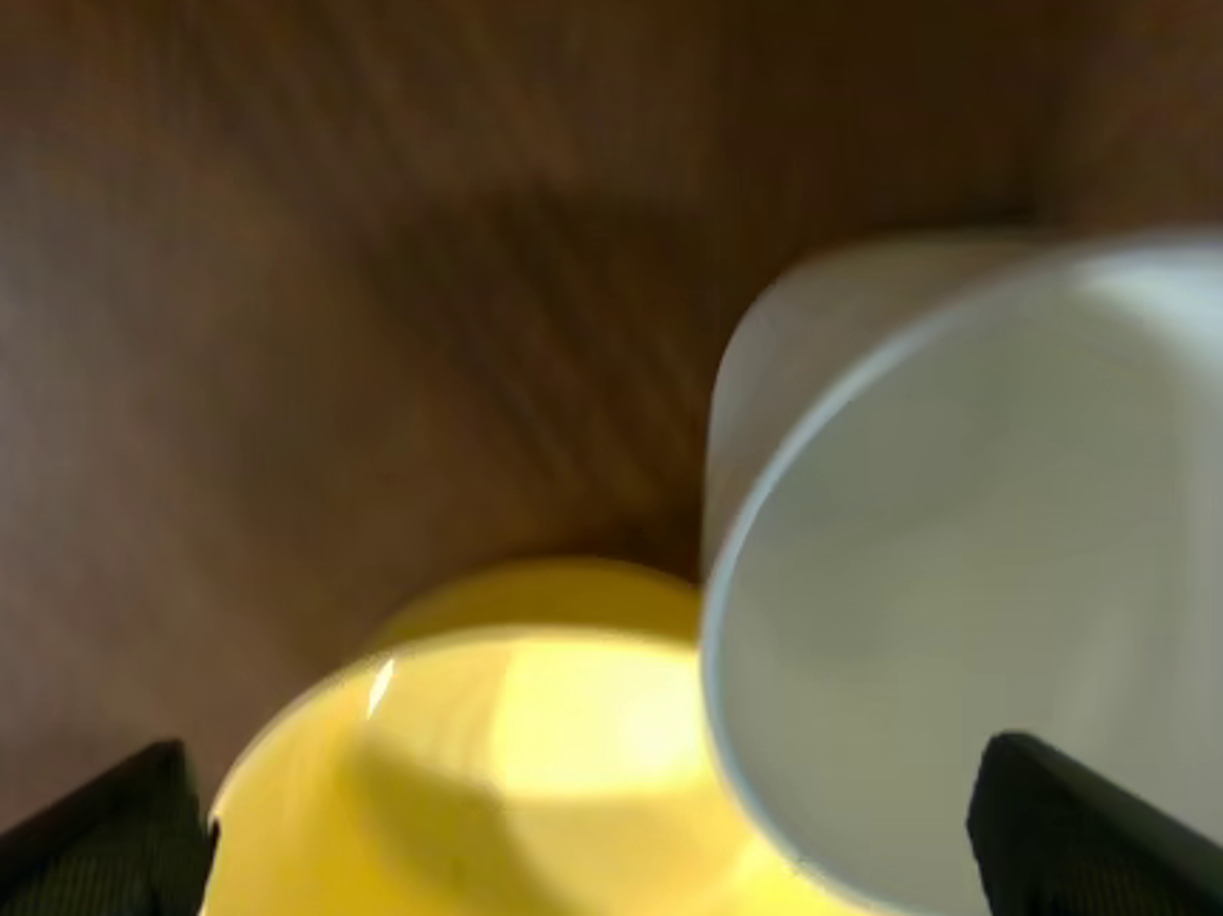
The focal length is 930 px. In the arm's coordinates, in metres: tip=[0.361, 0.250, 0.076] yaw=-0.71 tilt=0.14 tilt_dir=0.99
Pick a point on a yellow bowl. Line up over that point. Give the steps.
Yellow bowl: pixel (473, 812)
Spot straight below the gripper: (596, 613)
Error right in the picture ≈ -0.027 m
Error up in the picture ≈ -0.073 m
Picture right, in the arm's axes = (cos(yaw), sin(yaw)) = (cos(-0.71), sin(-0.71)) = (0.758, -0.652)
Picture up, in the arm's axes = (-sin(yaw), cos(yaw)) = (0.652, 0.758)
Move = error right × picture right + error up × picture up = -0.027 × (0.758, -0.652) + (-0.073) × (0.652, 0.758) = (-0.068, -0.038) m
Target = tip + move = (0.361, 0.250) + (-0.068, -0.038) = (0.293, 0.212) m
Distance to move = √((-0.068)² + (-0.038)²) = 0.078 m
Lined up to begin with (within 0.02 m)? 0.078 ≥ 0.02, so no
